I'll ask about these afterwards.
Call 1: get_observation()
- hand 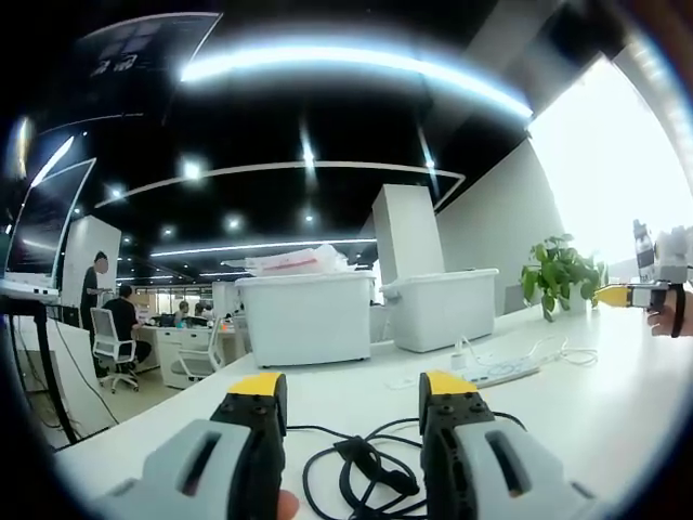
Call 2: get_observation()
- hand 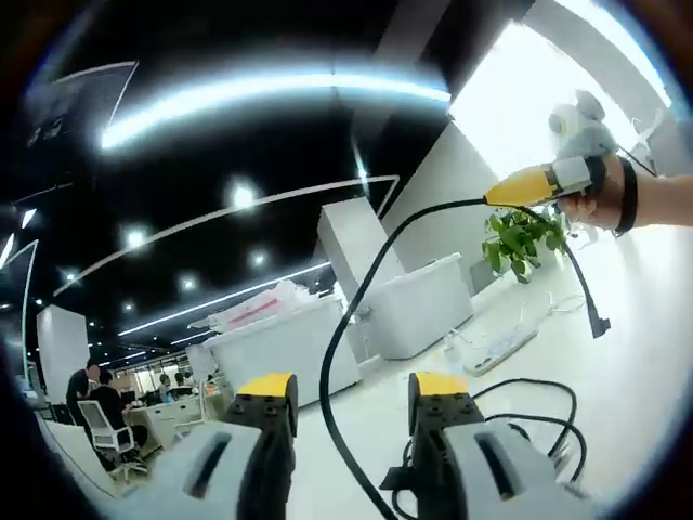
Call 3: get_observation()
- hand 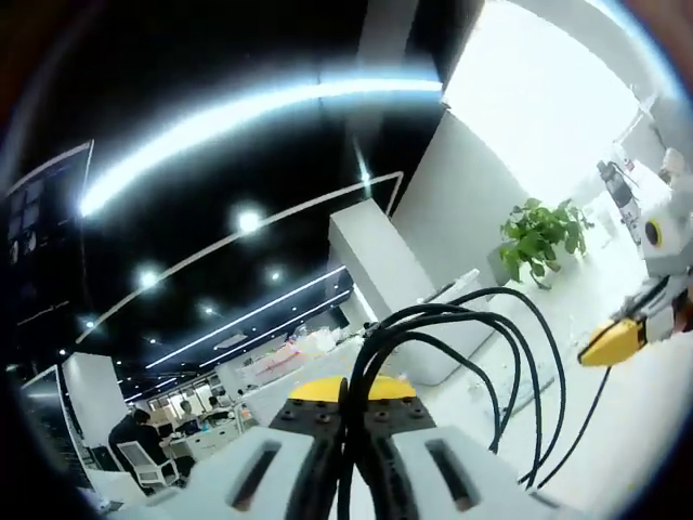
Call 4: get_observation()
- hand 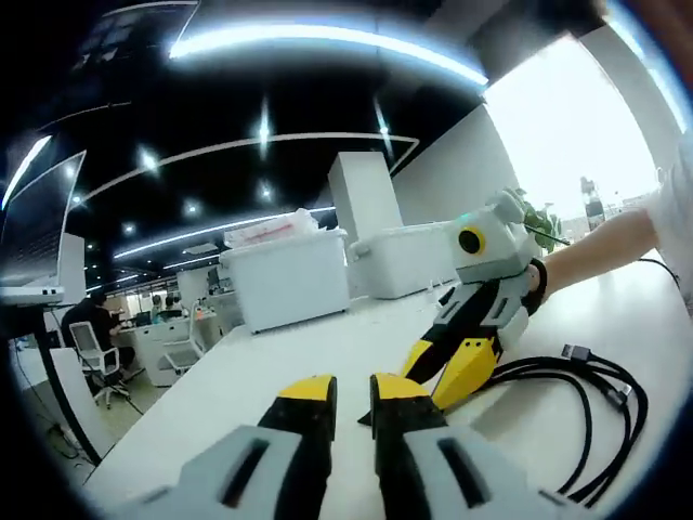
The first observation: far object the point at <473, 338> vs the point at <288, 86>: The point at <288, 86>.
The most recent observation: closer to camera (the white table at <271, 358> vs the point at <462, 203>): The white table at <271, 358>.
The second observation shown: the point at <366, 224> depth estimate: 3.28 m.
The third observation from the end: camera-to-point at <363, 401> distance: 0.45 m.
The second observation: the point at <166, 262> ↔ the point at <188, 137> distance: 2.41 m.
